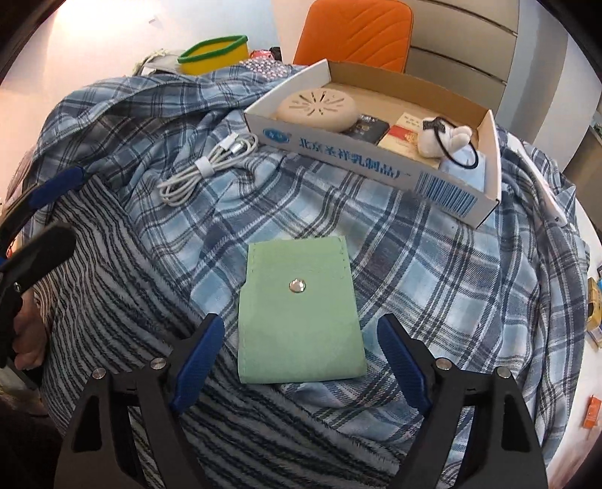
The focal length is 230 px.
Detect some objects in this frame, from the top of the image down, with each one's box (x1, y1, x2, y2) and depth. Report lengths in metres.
cardboard box: [245, 60, 501, 228], 0.248 m
beige round case: [276, 88, 360, 132], 0.179 m
black electronic device: [342, 114, 390, 144], 0.184 m
white plush toy: [417, 117, 472, 158], 0.138 m
white charging cable: [157, 132, 258, 207], 0.196 m
green leather pouch: [238, 237, 366, 383], 0.128 m

